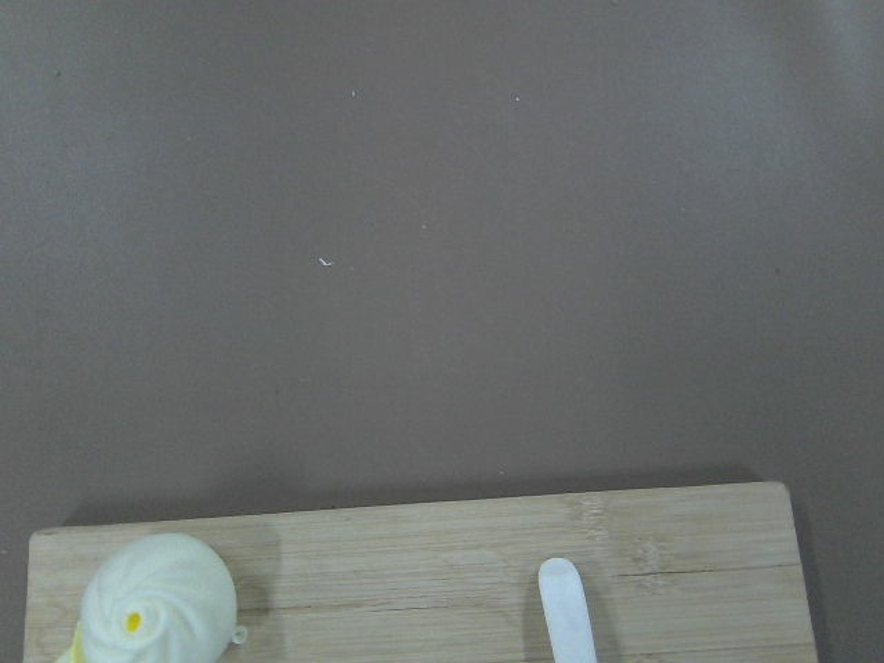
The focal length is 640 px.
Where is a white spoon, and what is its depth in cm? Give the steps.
Location: (562, 597)
Opposite edges: (546, 616), (587, 607)
Span in pixels = sqrt((587 - 546)**2 + (616 - 607)**2) = 42 px
Real span ~ 1.7 cm
Distance = focal length * real span / span in pixels = 640 * 1.7 / 42 = 25.9 cm
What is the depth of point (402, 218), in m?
0.325
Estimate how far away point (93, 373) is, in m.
0.315
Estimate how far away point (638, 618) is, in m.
0.264
